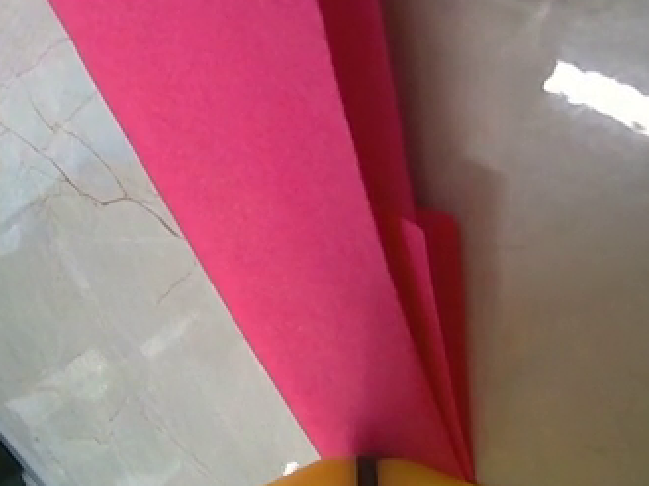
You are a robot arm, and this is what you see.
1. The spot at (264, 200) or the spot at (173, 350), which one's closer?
The spot at (264, 200)
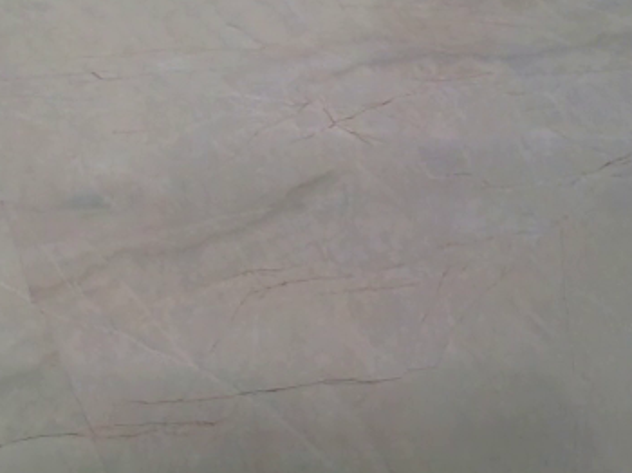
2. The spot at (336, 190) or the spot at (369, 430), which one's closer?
The spot at (369, 430)
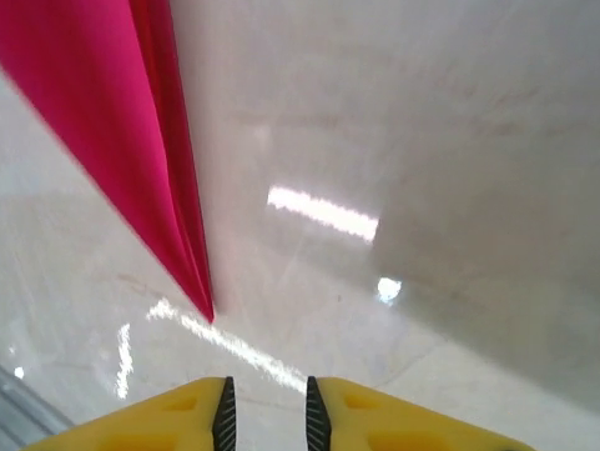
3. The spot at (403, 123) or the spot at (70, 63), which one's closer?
The spot at (403, 123)
